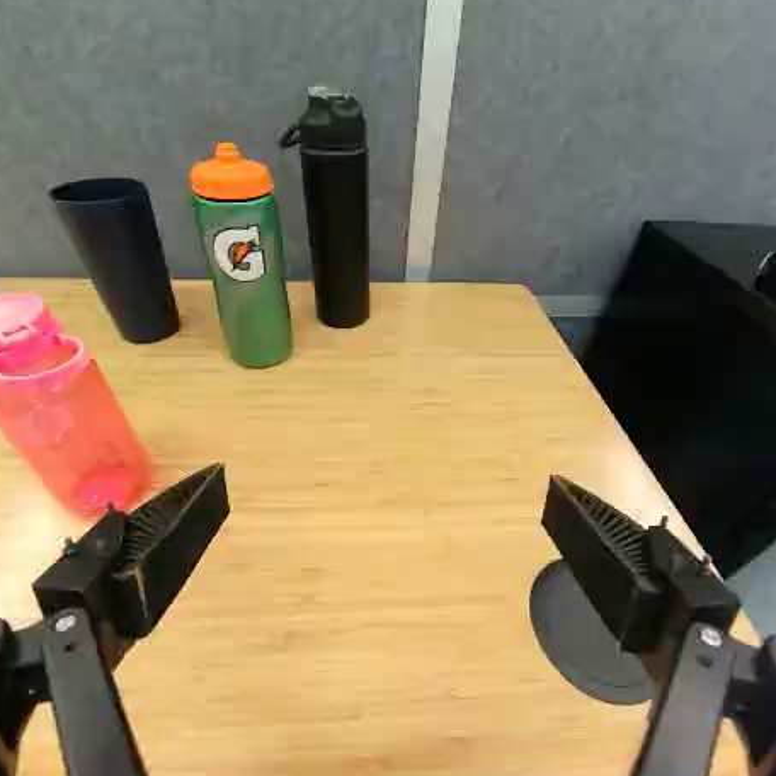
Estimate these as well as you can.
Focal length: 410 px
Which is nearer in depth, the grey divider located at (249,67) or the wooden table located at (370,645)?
The wooden table

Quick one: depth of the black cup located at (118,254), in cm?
42.2 cm

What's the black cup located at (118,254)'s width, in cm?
8.4 cm

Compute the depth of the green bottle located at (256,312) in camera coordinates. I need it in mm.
424 mm

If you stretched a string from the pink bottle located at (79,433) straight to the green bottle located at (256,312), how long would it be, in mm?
205 mm

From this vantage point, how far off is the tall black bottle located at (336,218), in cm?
44.9 cm

